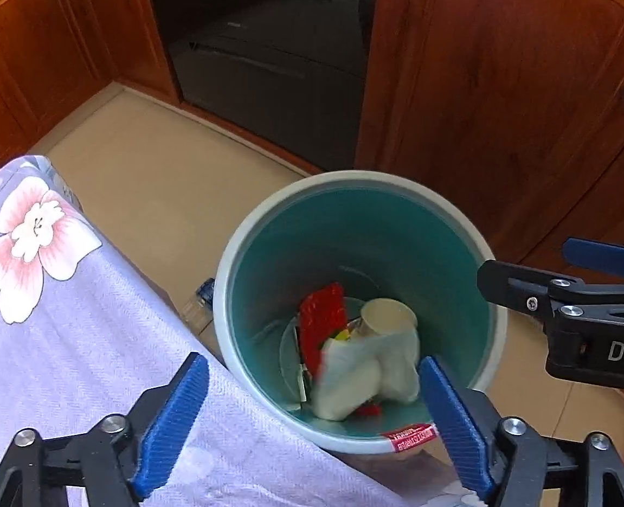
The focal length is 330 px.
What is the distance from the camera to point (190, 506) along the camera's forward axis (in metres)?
0.13

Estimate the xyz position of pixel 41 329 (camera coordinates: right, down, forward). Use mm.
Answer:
(-190, 50, 172)

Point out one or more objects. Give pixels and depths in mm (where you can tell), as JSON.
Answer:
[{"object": "plastic bottle", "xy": [203, 295], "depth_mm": 708}, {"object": "white paper towel", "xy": [360, 382]}, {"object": "white paper cup", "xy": [387, 317]}, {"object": "red wrapper", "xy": [322, 309], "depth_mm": 435}, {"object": "purple flowered cloth", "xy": [51, 344], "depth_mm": 167}, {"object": "dark oven", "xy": [268, 30], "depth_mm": 497}]

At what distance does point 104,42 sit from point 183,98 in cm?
46.7

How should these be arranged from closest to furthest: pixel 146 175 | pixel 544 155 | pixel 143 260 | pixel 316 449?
pixel 316 449, pixel 544 155, pixel 143 260, pixel 146 175

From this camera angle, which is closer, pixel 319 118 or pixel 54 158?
pixel 319 118

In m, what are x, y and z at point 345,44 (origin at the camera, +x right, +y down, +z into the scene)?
(0.050, -0.320, 0.437)

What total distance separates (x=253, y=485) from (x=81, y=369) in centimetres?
12.5

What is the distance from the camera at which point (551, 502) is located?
1.513 ft

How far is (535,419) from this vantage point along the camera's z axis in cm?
55.9

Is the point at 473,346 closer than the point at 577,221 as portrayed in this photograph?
Yes

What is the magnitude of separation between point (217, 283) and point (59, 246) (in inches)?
5.28

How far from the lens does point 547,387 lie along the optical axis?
0.59 m

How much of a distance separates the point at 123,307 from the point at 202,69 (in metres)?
0.73

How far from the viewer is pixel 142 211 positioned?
2.706 ft

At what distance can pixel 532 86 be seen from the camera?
0.987 ft

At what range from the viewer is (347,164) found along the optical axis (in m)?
0.67

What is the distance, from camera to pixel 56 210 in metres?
0.22
